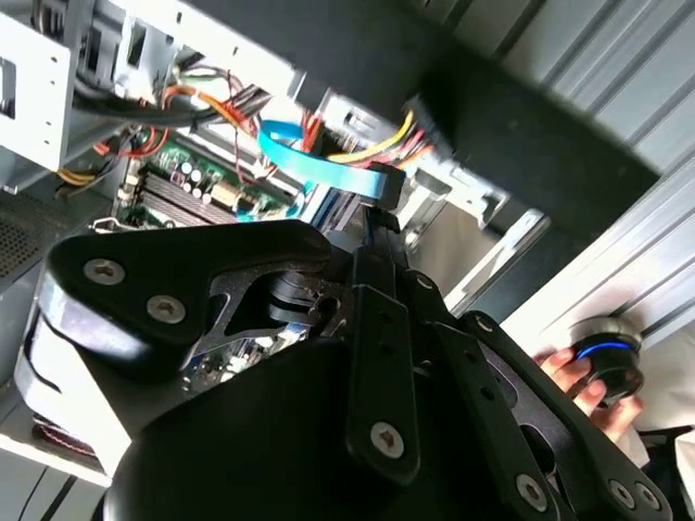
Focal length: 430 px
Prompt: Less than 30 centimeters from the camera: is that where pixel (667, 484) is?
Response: nope

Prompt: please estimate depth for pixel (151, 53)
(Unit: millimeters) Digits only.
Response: 265

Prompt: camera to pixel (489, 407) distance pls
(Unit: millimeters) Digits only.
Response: 79

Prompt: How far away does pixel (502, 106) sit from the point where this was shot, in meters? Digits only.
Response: 0.15

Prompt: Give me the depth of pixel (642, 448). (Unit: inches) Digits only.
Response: 24

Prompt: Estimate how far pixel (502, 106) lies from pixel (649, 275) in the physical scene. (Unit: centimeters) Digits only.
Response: 31

